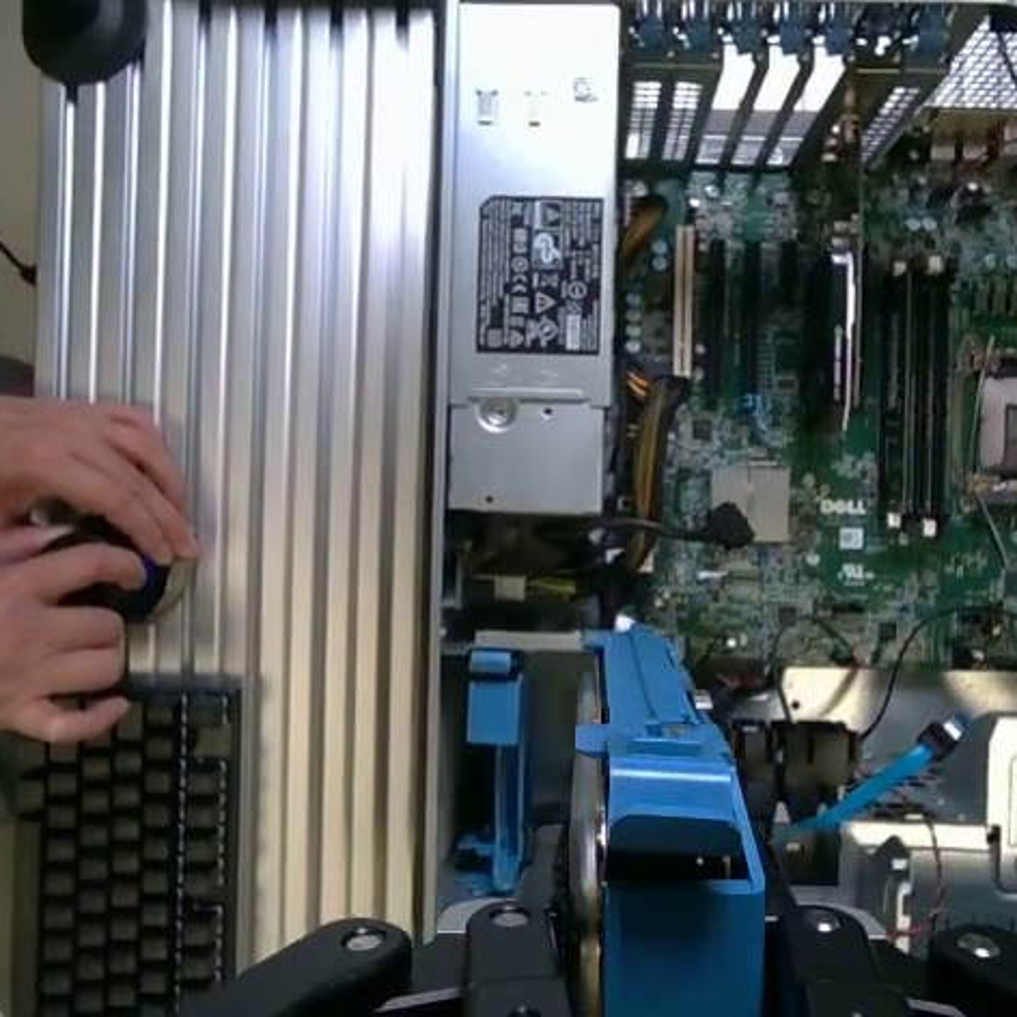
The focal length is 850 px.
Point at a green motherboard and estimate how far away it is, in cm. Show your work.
Location: (1009, 279)
Edges: (894, 658), (900, 162)
Size in the image = √((900 − 894)² + (658 − 162)²) = 496 px
True size ≈ 28.8 cm
Depth = focal length × true size / size in the image = 850 × 28.8 / 496 = 49.4 cm
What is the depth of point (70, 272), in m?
0.52
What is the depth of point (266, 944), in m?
0.52
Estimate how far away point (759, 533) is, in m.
0.48
